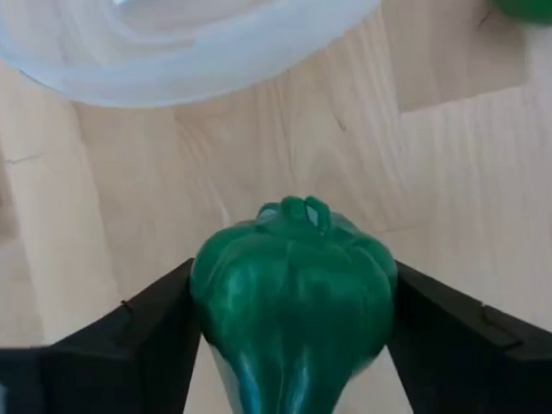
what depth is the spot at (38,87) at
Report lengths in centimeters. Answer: Around 17.1 cm
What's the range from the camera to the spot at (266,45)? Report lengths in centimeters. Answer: Around 15.5 cm
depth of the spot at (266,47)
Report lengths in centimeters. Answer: Around 15.5 cm
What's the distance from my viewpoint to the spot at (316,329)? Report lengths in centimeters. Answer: Around 7.3 cm
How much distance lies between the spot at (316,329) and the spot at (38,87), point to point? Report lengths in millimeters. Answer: Around 176 mm
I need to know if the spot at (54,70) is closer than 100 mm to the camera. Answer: No
